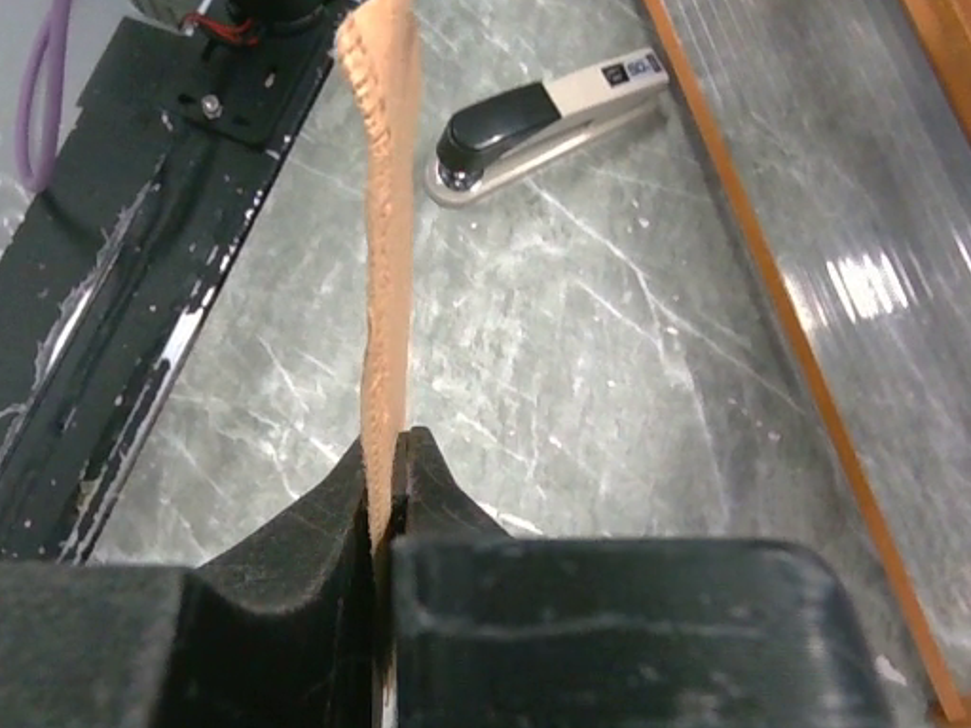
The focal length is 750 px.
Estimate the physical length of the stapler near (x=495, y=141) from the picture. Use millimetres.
151 mm
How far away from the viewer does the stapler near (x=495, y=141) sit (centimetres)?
39.2 cm
